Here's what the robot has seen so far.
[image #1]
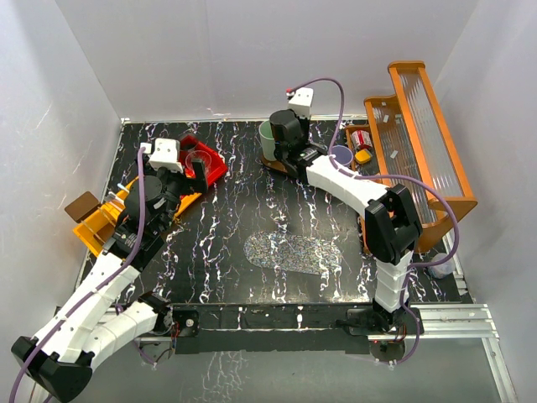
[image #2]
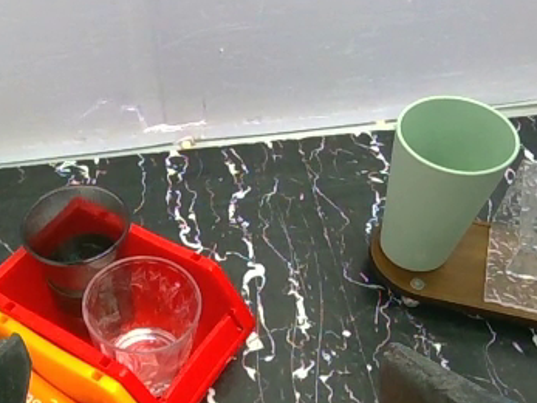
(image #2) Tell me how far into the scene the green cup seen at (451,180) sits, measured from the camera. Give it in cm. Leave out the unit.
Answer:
42.0
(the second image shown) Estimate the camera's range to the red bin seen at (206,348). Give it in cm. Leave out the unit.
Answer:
46.1
